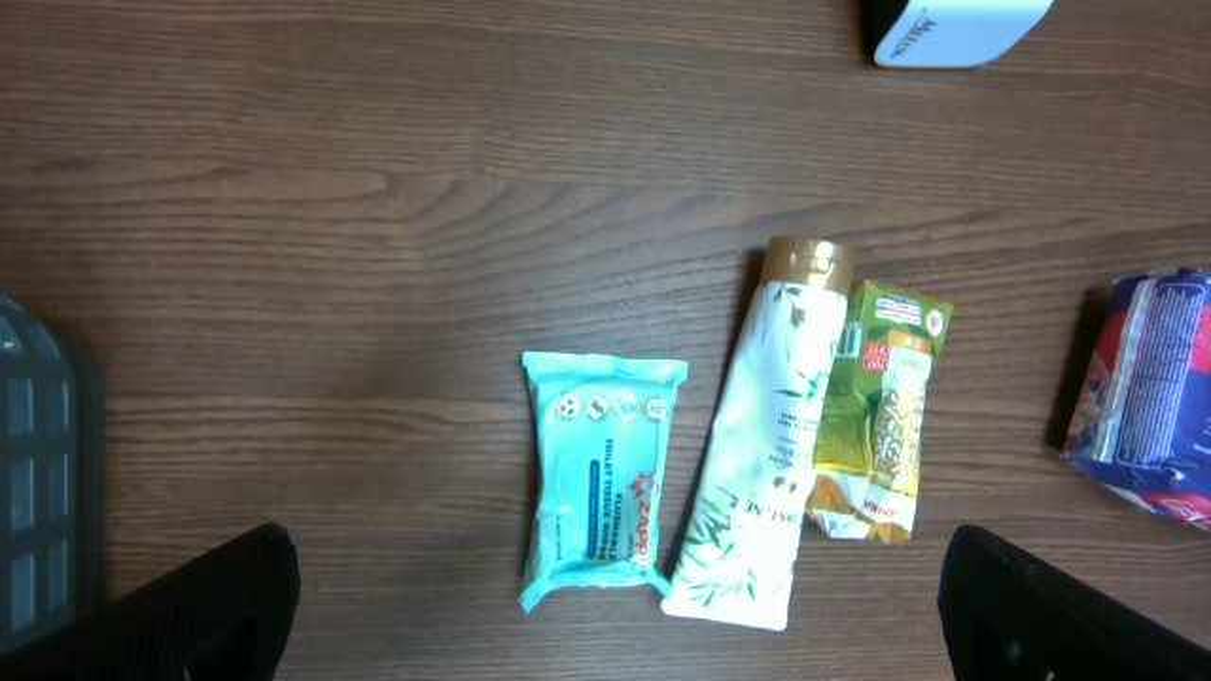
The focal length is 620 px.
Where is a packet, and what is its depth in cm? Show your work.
Pixel: (602, 398)
Endpoints: (602, 587), (604, 357)
Size in pixels = √((604 − 602)² + (587 − 357)²) = 230 px
Physical size ≈ 11.7 cm
Depth = focal length × physical size / size in pixels = 620 × 11.7 / 230 = 31.5 cm
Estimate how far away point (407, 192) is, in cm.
33.6
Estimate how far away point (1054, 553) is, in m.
0.375
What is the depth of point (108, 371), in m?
0.307
